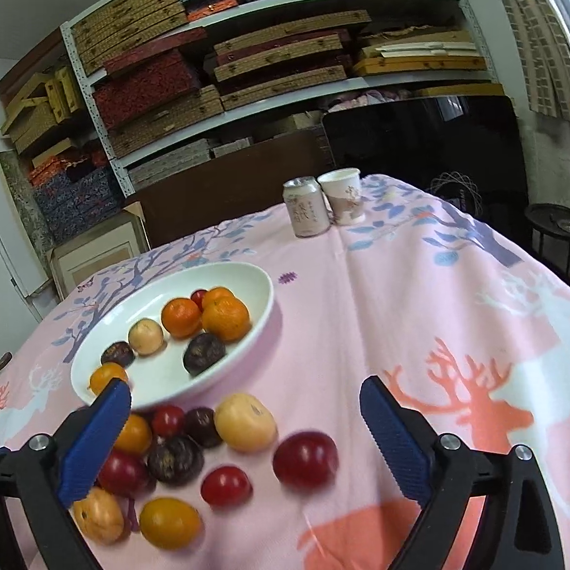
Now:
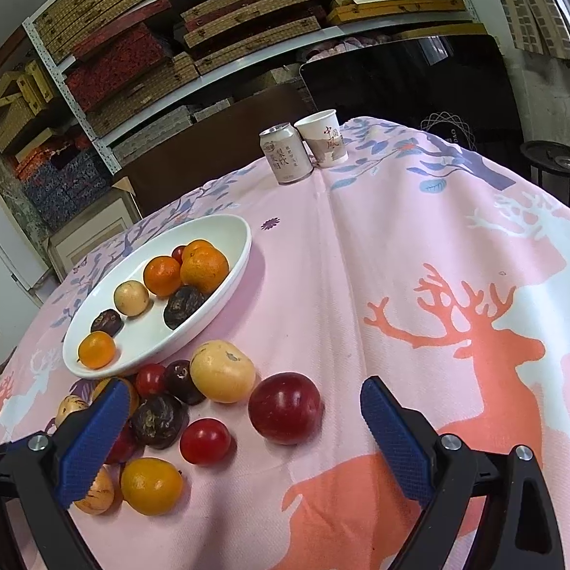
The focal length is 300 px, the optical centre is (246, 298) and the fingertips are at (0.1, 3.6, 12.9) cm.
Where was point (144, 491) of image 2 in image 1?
[161, 528]
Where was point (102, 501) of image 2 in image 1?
[112, 533]
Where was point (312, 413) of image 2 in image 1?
[331, 467]
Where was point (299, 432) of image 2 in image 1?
[316, 483]
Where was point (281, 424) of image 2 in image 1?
[301, 476]
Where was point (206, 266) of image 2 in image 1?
[229, 316]
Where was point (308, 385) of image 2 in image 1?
[329, 443]
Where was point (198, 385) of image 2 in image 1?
[222, 434]
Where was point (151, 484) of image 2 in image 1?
[172, 522]
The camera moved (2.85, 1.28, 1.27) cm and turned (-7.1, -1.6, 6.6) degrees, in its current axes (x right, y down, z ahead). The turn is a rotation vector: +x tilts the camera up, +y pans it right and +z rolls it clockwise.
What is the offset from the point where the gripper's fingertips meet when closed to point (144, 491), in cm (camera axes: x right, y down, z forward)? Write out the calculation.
Match in image 1: (161, 528)
Lens distortion: too large to triangulate
Estimated depth: about 13.4 cm
Right of the camera: about -5.7 cm
Down from the camera: about 10.8 cm
From the fingertips = (right, down, depth) - fingertips = (-5.7, 10.8, 13.4) - (0.1, 3.6, 12.9) = (-5.8, 7.2, 0.5) cm
Between the fingers? no
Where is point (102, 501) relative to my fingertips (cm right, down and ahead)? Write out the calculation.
Match in image 1: (112, 533)
Lens distortion: too large to triangulate
Estimated depth: about 14.8 cm
Right of the camera: about -9.6 cm
Down from the camera: about 13.6 cm
From the fingertips = (right, down, depth) - fingertips = (-9.6, 13.6, 14.8) - (0.1, 3.6, 12.9) = (-9.7, 10.0, 1.9) cm
Between the fingers? no
